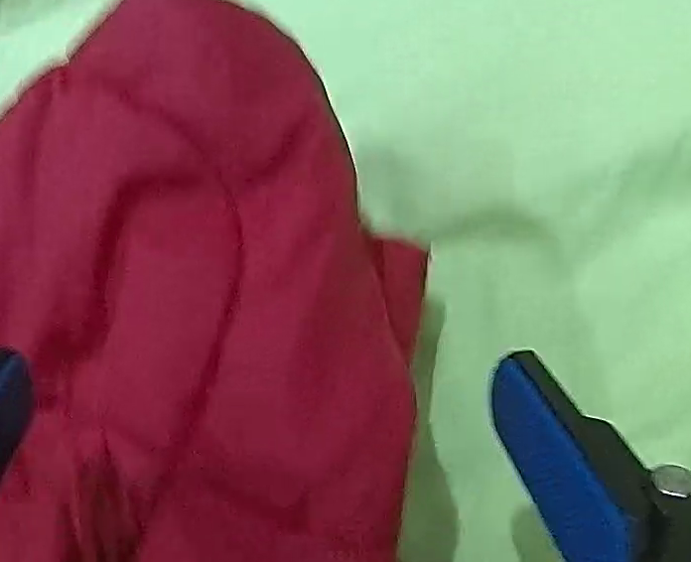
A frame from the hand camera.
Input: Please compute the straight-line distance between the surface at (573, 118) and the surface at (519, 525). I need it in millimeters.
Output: 165 mm.
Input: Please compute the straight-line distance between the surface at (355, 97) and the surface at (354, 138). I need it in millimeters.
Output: 26 mm.
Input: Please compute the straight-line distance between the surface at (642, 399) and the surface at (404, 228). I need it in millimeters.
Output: 119 mm.
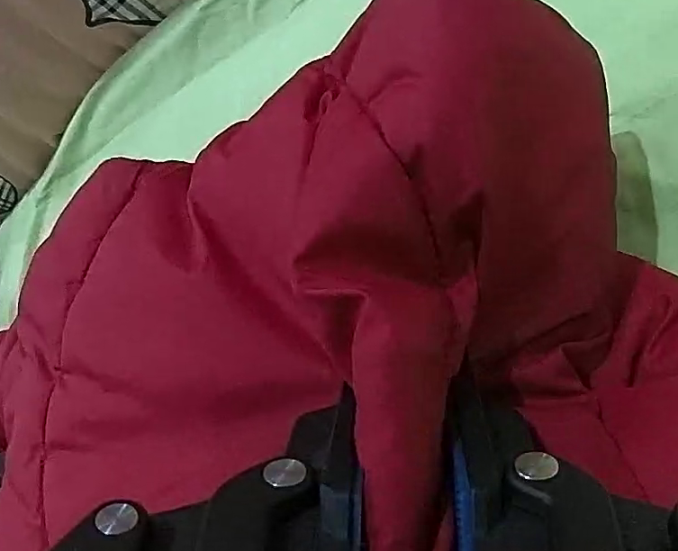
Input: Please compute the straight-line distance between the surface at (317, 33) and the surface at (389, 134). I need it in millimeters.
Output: 261 mm.
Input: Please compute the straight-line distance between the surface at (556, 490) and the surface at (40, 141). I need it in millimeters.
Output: 646 mm.
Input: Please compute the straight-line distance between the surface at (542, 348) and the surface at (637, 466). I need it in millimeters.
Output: 35 mm.
